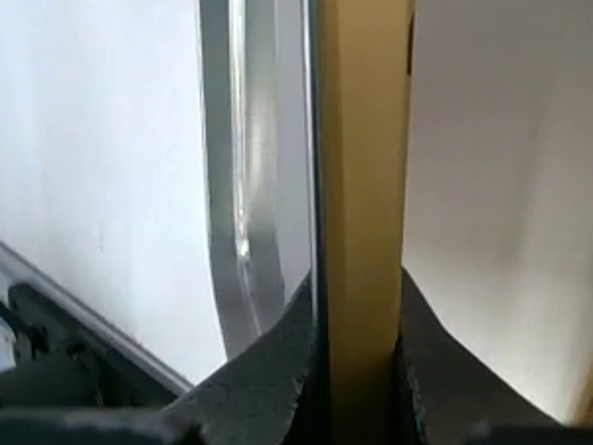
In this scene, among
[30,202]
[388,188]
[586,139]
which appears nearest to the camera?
[388,188]

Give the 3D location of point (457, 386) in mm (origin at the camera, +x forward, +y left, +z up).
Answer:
(87, -18, -18)

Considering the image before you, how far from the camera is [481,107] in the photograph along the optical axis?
244 millimetres

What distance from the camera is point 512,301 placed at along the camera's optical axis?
0.834 feet

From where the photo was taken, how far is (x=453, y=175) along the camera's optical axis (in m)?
0.26

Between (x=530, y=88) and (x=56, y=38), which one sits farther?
(x=56, y=38)

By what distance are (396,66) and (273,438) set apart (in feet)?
0.14

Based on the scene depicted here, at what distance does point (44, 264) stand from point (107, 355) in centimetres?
8.7

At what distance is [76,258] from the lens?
480mm

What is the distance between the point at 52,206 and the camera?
1.596ft

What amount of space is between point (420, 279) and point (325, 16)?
207mm

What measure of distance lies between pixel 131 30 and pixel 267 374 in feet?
1.03

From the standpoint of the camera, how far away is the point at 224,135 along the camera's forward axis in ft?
0.91

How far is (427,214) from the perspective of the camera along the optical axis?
270 mm

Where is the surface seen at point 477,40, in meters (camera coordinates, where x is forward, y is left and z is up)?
(0.238, -0.057, 0.058)

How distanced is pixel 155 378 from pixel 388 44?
38.0 cm

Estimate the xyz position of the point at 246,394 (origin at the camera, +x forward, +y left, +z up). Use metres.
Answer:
(0.087, 0.005, -0.019)

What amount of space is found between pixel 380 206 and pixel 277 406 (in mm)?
27

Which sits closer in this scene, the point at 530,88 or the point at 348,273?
the point at 348,273

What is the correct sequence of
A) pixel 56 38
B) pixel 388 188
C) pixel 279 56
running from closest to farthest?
pixel 388 188 < pixel 279 56 < pixel 56 38

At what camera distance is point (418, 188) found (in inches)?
10.64

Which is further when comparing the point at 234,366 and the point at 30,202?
the point at 30,202

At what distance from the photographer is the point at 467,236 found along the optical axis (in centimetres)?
26.1
